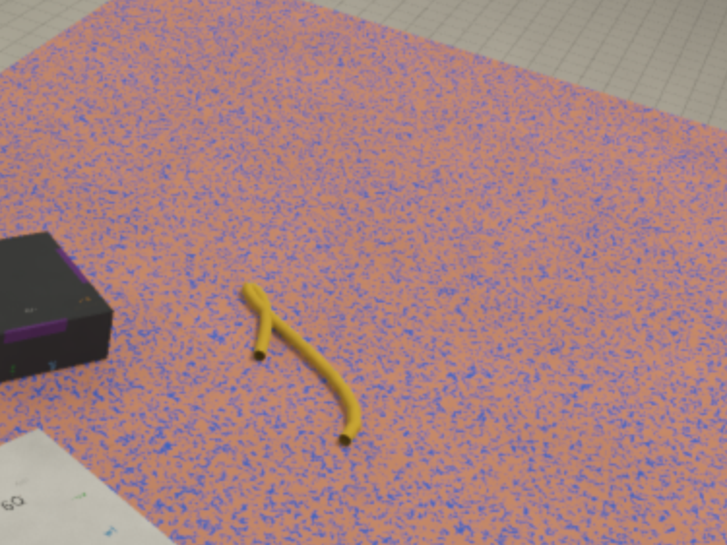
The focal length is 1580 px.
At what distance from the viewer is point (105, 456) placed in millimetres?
654

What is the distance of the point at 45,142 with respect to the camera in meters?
0.865

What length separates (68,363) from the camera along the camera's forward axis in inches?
27.43

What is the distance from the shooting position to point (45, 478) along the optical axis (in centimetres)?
61.5

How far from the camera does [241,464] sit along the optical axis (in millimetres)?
667

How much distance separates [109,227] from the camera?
2.635 ft
